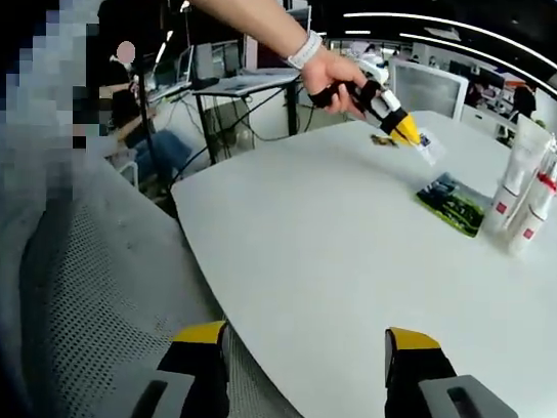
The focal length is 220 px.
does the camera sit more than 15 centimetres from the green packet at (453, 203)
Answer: Yes
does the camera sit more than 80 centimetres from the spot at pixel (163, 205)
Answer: Yes
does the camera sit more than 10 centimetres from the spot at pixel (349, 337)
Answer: Yes
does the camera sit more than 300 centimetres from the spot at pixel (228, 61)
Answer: Yes
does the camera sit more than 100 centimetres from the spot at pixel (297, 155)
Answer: No
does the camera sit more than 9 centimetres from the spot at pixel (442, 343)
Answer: Yes
